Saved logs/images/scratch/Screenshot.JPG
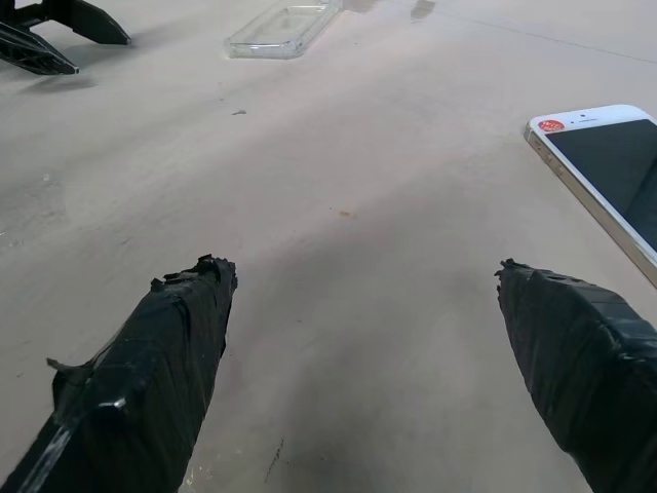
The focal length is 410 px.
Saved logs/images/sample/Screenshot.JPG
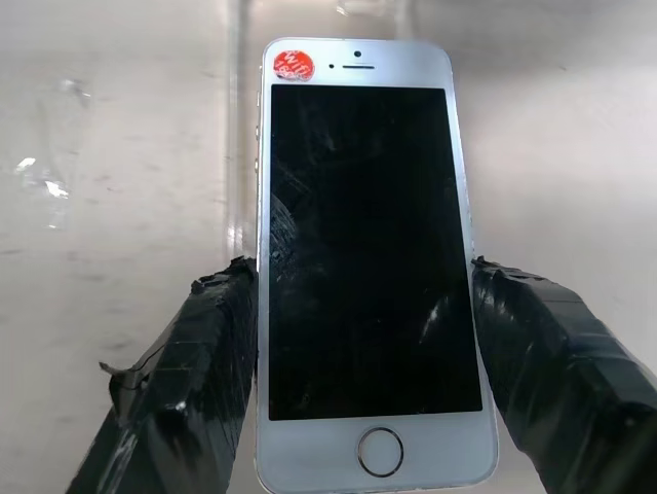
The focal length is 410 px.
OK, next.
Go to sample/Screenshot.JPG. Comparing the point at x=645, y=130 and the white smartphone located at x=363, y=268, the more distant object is the point at x=645, y=130.
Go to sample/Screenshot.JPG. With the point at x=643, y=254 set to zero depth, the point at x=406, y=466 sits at -3.2 centimeters.
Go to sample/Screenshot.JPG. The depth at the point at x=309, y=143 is 10.9 centimeters.
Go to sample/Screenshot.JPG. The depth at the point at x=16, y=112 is 11.6 centimeters.
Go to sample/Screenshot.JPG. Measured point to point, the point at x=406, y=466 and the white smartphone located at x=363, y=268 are 4.5 centimeters apart.
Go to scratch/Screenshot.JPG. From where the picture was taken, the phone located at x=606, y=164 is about 16.3 centimeters away.
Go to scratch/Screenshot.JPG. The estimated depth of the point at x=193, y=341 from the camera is 7.5 centimeters.
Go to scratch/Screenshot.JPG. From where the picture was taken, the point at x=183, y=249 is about 16.5 centimeters away.
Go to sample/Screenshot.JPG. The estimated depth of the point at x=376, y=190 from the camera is 10.7 centimeters.
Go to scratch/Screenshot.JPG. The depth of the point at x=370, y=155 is 19.3 centimeters.
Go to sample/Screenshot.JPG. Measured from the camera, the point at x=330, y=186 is 10.6 centimeters away.
